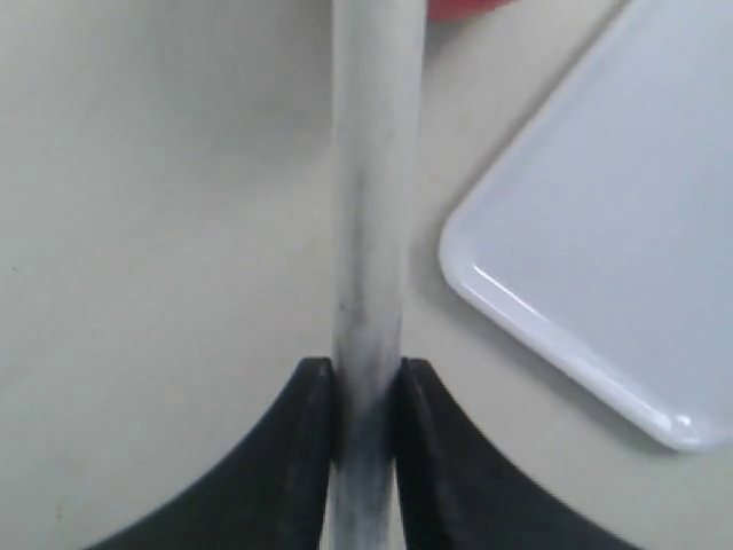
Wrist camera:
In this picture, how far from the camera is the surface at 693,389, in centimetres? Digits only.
30.5

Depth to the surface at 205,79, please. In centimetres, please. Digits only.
28.8

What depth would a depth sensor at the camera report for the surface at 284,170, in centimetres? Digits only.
29.2

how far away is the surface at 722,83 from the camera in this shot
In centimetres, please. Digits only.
28.9

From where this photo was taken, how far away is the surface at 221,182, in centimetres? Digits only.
29.3

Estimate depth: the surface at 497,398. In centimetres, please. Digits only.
30.6

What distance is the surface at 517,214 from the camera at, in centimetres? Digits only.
29.3

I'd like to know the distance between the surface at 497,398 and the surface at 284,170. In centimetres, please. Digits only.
16.7

